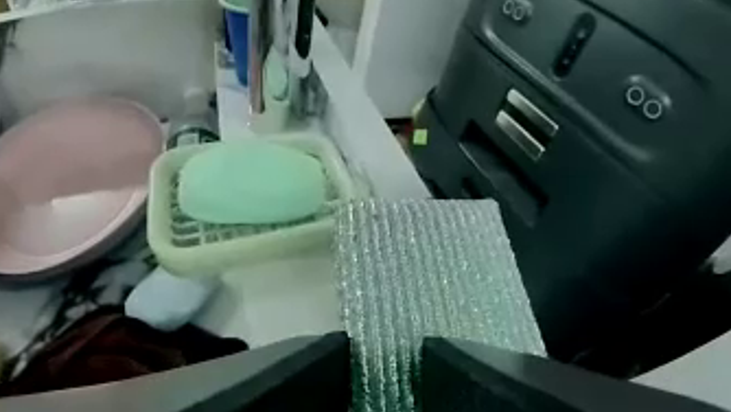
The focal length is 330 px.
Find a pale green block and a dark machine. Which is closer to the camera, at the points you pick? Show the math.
Pale green block: at (254, 180), depth ≈ 18.8 cm
Dark machine: at (598, 90), depth ≈ 36.3 cm
Comparison: 18.8 < 36.3
Closer: pale green block
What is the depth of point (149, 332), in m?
0.212
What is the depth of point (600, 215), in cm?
39.0
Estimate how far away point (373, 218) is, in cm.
14.7
